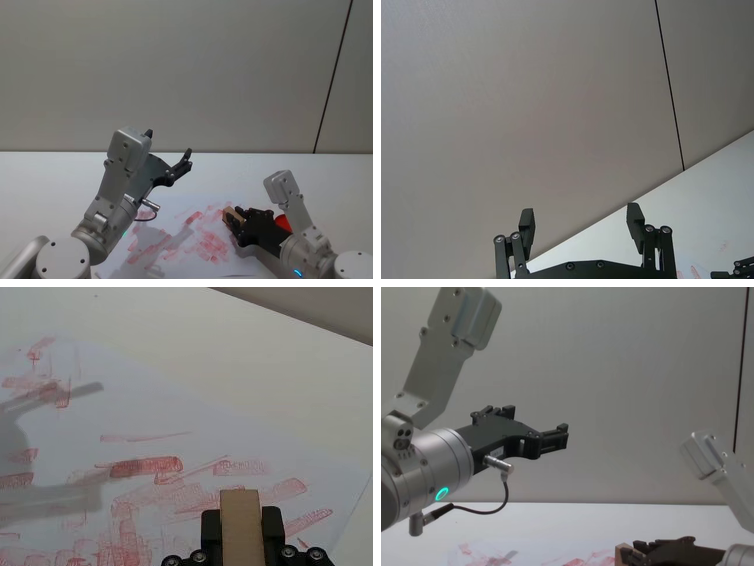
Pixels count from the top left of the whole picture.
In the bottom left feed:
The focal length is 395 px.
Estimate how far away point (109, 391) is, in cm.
27.7
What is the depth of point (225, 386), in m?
0.285
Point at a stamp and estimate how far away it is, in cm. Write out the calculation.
Position in the image: (241, 544)
Opposite edges: (221, 545), (262, 544)
Size in the image = √((262 − 221)² + (545 − 544)²) = 41 px
Real size ≈ 1.7 cm
Distance from the camera = focal length × real size / size in the image = 395 × 1.7 / 41 = 16.4 cm
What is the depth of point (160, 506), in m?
0.209
